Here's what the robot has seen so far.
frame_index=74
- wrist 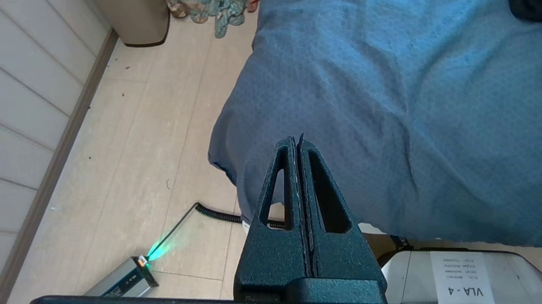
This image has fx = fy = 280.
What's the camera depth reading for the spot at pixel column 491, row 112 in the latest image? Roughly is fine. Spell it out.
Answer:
Eleven inches.
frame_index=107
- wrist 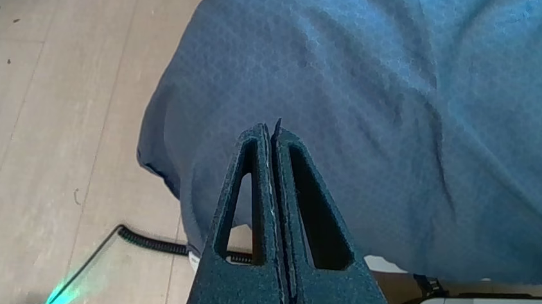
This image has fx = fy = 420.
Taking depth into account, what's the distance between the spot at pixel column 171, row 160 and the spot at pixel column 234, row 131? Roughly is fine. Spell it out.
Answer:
Three inches.
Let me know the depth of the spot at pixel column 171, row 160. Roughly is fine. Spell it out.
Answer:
Thirteen inches.
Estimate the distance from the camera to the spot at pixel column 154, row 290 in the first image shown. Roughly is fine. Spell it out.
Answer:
Thirty-four inches.
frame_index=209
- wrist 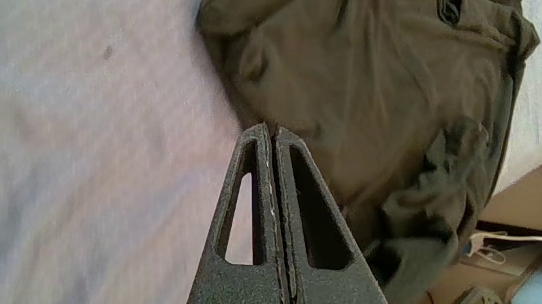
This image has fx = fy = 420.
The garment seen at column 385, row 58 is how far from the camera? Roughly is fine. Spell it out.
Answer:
Fourteen inches.
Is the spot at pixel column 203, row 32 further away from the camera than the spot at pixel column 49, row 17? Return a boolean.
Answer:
True
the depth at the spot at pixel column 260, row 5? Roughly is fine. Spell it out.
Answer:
Eleven inches.
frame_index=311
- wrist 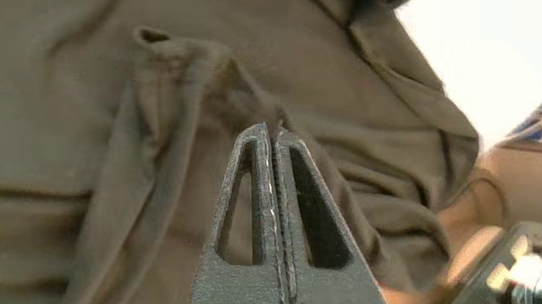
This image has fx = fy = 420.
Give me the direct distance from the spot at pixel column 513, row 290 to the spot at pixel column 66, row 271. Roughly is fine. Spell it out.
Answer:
Seventeen inches.
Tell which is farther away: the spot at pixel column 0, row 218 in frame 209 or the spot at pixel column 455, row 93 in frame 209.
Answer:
The spot at pixel column 455, row 93 in frame 209.
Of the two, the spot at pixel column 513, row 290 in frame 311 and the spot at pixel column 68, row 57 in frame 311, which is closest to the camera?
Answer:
The spot at pixel column 68, row 57 in frame 311.
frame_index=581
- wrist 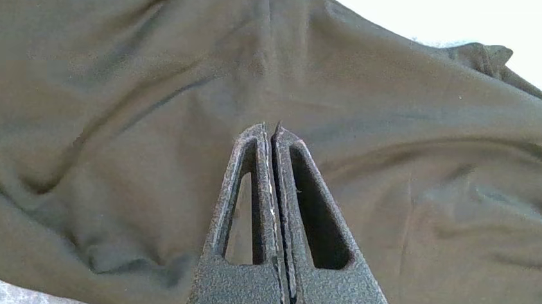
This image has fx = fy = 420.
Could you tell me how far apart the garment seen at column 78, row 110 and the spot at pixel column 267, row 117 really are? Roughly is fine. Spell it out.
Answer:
Four inches.
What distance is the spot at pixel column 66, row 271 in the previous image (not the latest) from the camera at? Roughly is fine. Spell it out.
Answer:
Seven inches.
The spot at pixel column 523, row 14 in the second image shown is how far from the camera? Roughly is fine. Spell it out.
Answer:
Twelve inches.
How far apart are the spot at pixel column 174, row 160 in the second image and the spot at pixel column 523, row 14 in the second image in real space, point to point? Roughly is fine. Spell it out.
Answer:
Eleven inches.
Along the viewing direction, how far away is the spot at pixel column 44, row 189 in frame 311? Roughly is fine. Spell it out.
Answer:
Seven inches.
